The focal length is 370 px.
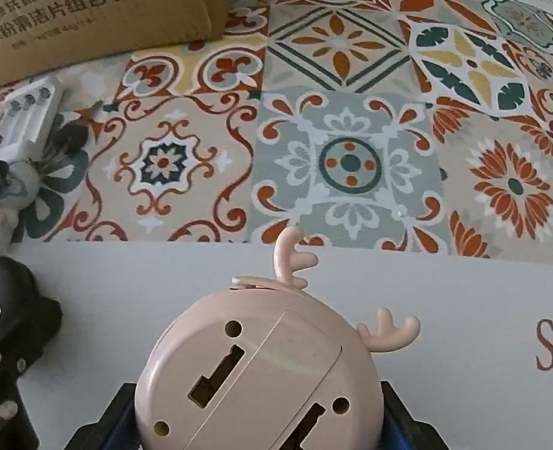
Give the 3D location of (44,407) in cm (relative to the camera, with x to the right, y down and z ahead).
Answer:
(-10.5, 7.8, 12.7)

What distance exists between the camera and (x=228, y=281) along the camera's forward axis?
0.489ft

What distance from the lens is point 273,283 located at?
9.7cm

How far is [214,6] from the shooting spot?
199 mm

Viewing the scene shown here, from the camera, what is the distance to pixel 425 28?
0.225m

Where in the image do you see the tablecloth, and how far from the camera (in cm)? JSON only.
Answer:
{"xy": [549, 420], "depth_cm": 11.4}

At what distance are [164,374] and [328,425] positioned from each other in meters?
0.043

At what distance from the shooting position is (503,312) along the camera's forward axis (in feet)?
0.452

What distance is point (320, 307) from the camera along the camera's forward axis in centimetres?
9.1

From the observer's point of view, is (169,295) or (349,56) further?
(349,56)

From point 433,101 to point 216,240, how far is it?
0.143 metres

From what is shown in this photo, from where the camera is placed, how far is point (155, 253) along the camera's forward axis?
6.16 inches

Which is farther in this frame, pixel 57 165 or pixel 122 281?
pixel 57 165

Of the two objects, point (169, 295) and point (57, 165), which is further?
point (57, 165)

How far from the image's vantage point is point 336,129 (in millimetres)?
182

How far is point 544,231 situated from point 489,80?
10.8cm

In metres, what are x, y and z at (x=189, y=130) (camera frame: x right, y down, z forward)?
(-0.044, -0.050, 0.186)

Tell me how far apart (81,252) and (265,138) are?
4.15 inches
